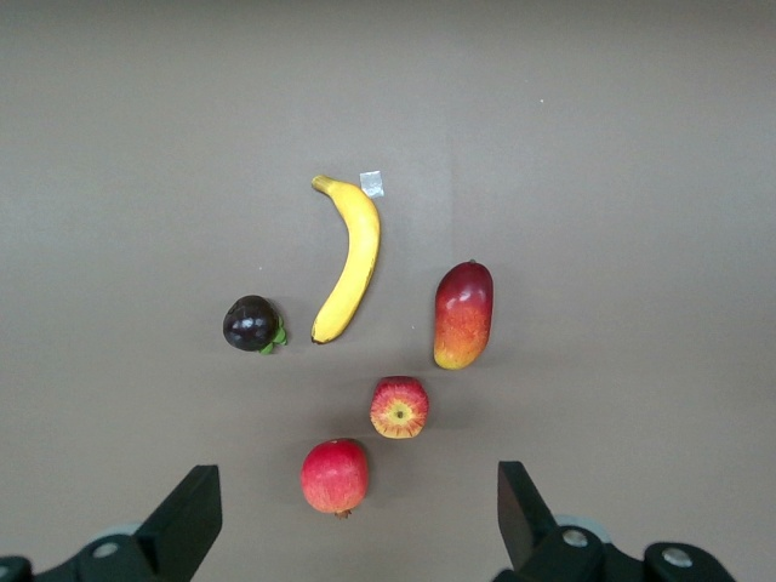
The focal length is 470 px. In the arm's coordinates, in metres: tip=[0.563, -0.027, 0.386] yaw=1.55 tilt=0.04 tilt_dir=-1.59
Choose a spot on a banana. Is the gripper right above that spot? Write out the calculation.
Banana: pixel (357, 209)
Where the gripper would land: (395, 319)
Error right in the picture ≈ -0.038 m
Error up in the picture ≈ 0.126 m
Picture right, in the arm's axes = (cos(yaw), sin(yaw)) = (cos(1.55), sin(1.55)) = (0.021, 1.000)
Picture up, in the arm's axes = (-sin(yaw), cos(yaw)) = (-1.000, 0.021)
Move = error right · picture right + error up · picture up = -0.038 · (0.021, 1.000) + 0.126 · (-1.000, 0.021) = (-0.127, -0.035) m
New position = tip + move = (0.563, -0.027) + (-0.127, -0.035) = (0.436, -0.062) m
Length of the move = √((-0.127)² + (-0.035)²) = 0.132 m
Lined up (within 0.02 m)? 0.132 ≥ 0.02, so no
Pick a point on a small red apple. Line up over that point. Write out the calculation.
Small red apple: pixel (400, 400)
Where the gripper would land: (395, 319)
Error right in the picture ≈ 0.007 m
Error up in the picture ≈ -0.079 m
Picture right, in the arm's axes = (cos(yaw), sin(yaw)) = (cos(1.55), sin(1.55)) = (0.021, 1.000)
Picture up, in the arm's axes = (-sin(yaw), cos(yaw)) = (-1.000, 0.021)
Move = error right · picture right + error up · picture up = 0.007 · (0.021, 1.000) + (-0.079) · (-1.000, 0.021) = (0.079, 0.005) m
New position = tip + move = (0.563, -0.027) + (0.079, 0.005) = (0.642, -0.022) m
Length of the move = √(0.079² + 0.005²) = 0.079 m
Lined up to begin with (within 0.02 m)? 0.079 ≥ 0.02, so no
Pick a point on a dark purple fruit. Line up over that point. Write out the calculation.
Dark purple fruit: pixel (251, 321)
Where the gripper would land: (395, 319)
Error right in the picture ≈ -0.152 m
Error up in the picture ≈ 0.007 m
Picture right, in the arm's axes = (cos(yaw), sin(yaw)) = (cos(1.55), sin(1.55)) = (0.021, 1.000)
Picture up, in the arm's axes = (-sin(yaw), cos(yaw)) = (-1.000, 0.021)
Move = error right · picture right + error up · picture up = -0.152 · (0.021, 1.000) + 0.007 · (-1.000, 0.021) = (-0.010, -0.152) m
New position = tip + move = (0.563, -0.027) + (-0.010, -0.152) = (0.553, -0.179) m
Length of the move = √((-0.010)² + (-0.152)²) = 0.152 m
Lined up to begin with (within 0.02 m)? 0.152 ≥ 0.02, so no
